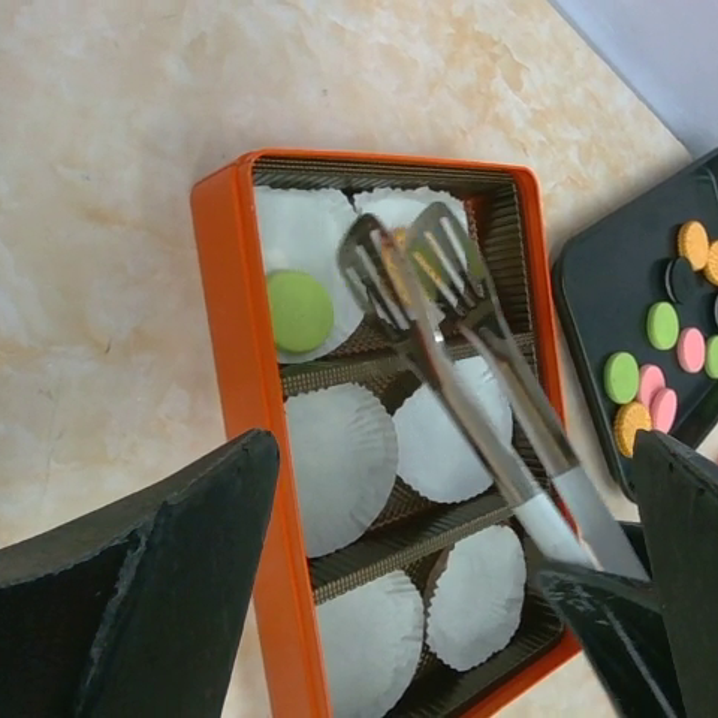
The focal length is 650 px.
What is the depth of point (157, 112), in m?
0.309
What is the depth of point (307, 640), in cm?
29.9
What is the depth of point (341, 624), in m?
0.367
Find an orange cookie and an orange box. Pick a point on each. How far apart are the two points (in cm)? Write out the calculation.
Orange cookie: pixel (694, 240), depth ~ 64.1 cm
Orange box: pixel (223, 201), depth ~ 29.0 cm
Difference across the image ~ 34.8 cm
Depth difference = 64.1 - 29.0 = 35.1 cm
Distance = sqrt(difference across the image**2 + depth difference**2) = sqrt(34.8**2 + 35.1**2) = 49.4 cm
